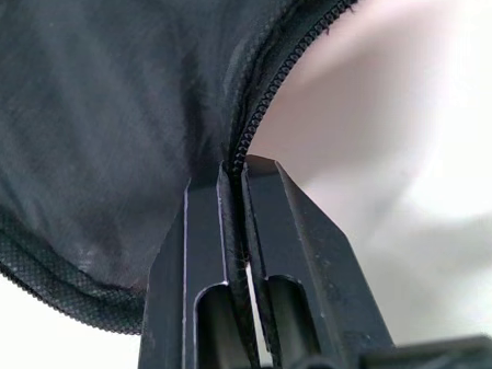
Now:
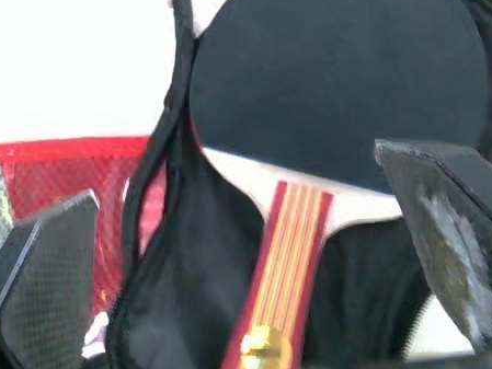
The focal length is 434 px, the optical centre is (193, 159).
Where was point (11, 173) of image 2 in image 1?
out of view
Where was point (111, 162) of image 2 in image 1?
out of view
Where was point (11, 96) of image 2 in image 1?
out of view
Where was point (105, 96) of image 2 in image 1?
out of view
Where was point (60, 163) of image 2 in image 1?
out of view
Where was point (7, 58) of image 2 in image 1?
out of view
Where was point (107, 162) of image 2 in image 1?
out of view
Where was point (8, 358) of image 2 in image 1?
on the gripper
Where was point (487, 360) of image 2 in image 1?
on the gripper
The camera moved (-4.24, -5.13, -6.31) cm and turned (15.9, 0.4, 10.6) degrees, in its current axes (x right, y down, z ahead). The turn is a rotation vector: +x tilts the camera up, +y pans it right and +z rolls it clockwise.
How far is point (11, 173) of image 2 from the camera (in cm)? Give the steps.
Match in image 1: out of view, so can't triangulate
Depth ≈ 23.5 cm
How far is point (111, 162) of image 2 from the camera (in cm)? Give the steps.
Match in image 1: out of view, so can't triangulate
Depth ≈ 23.3 cm
